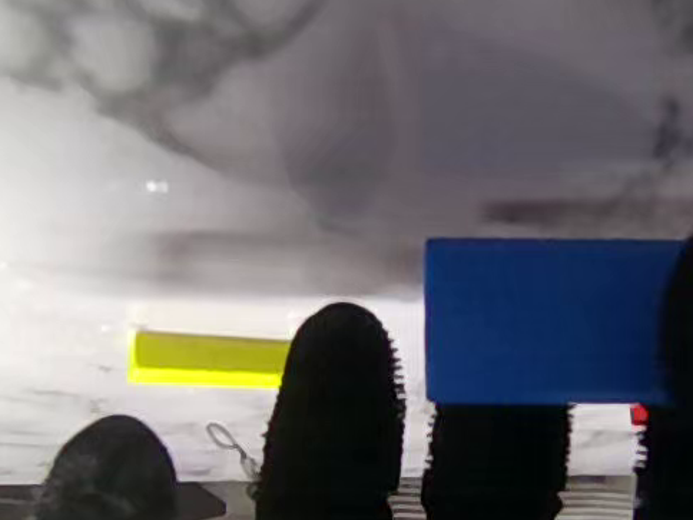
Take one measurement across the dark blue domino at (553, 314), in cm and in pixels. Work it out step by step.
Physical size ≈ 2.3 cm
Edges: (553, 239), (553, 406)
Size in the image = 406 − 239 = 167 px
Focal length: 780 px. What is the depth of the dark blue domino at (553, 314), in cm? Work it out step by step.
Depth = focal length × physical size / size in the image = 780 × 2.3 / 167 = 10.7 cm
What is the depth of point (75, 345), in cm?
16.4
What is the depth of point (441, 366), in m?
0.108
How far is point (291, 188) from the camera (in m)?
0.095
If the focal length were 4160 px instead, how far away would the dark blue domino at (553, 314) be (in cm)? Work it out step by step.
Depth = focal length × physical size / size in the image = 4160 × 2.3 / 167 = 57.3 cm
